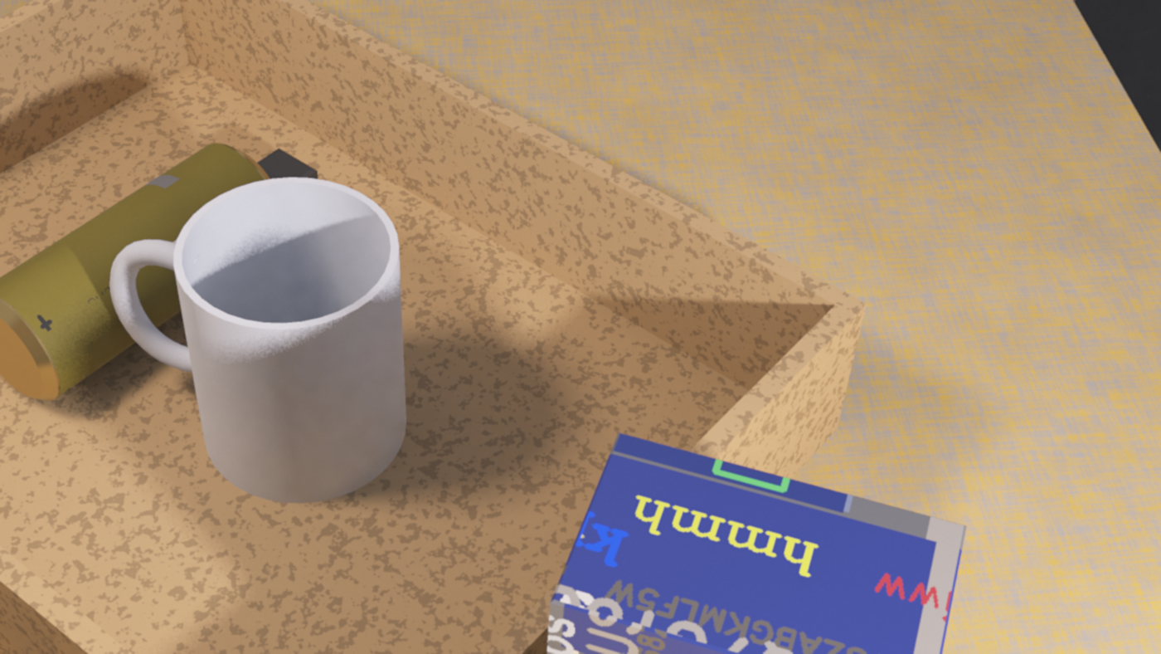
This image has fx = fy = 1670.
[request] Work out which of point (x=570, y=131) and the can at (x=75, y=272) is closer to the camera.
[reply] the can at (x=75, y=272)
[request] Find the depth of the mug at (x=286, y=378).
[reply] 0.613 meters
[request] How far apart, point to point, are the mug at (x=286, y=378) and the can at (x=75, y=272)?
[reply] 0.123 meters
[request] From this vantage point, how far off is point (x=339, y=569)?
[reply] 0.643 meters
